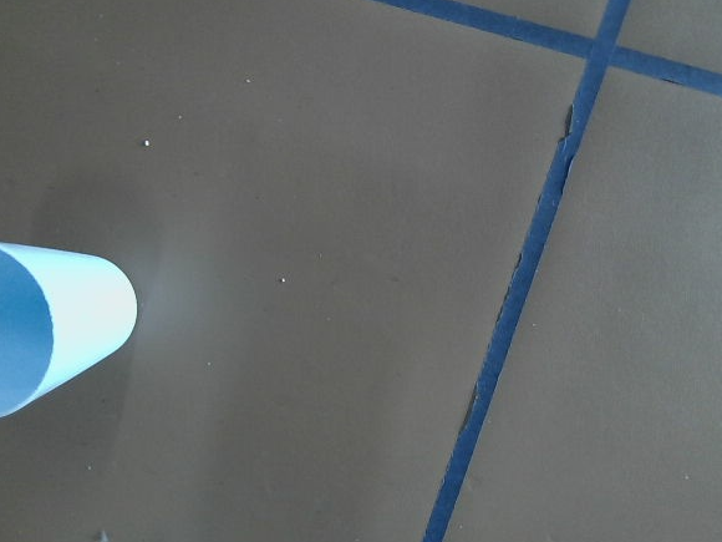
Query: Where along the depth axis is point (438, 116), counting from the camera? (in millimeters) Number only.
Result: 293
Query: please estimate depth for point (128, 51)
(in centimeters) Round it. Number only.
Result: 32
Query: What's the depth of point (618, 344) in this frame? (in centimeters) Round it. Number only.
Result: 29
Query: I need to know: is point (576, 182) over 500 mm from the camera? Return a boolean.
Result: false
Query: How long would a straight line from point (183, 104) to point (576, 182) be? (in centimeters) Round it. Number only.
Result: 21
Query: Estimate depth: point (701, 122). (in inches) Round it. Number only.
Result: 11
